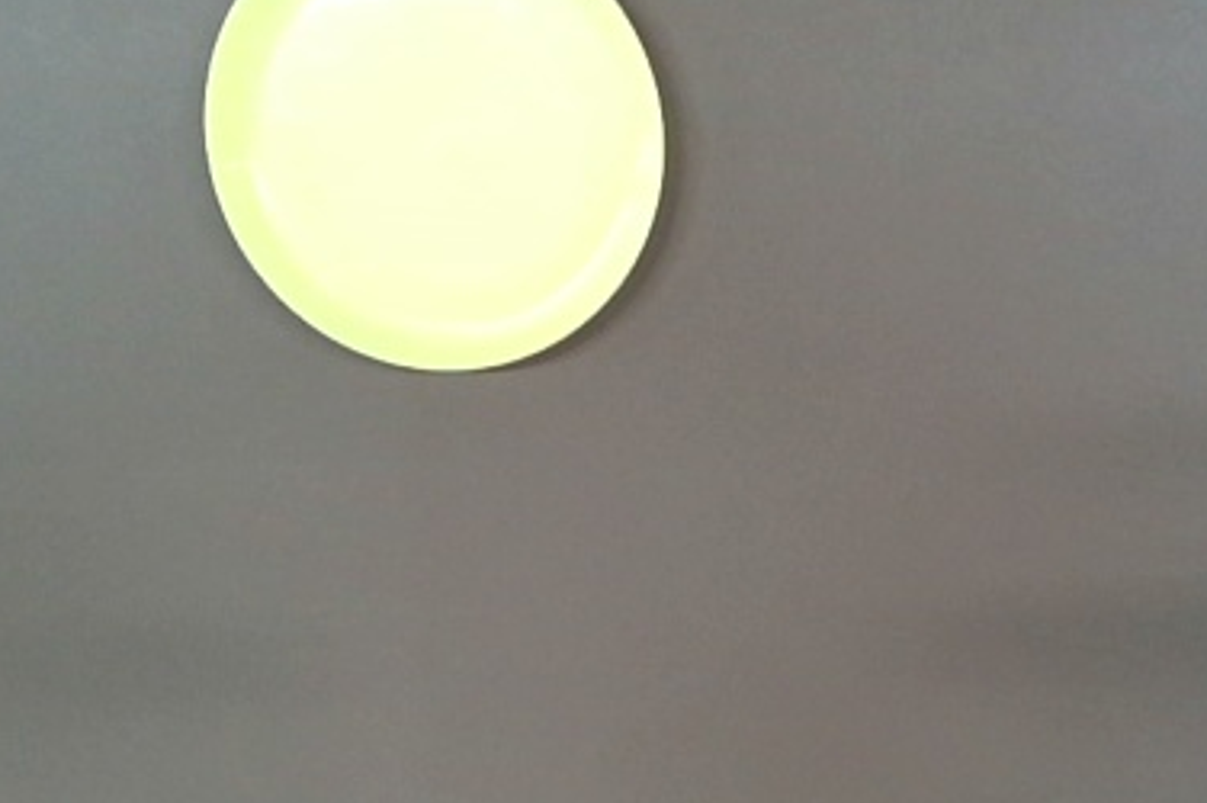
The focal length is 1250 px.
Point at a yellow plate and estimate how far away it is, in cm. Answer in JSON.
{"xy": [434, 136], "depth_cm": 51.3}
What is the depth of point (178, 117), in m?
0.51
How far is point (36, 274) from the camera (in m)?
0.53
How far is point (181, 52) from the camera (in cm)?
50.4
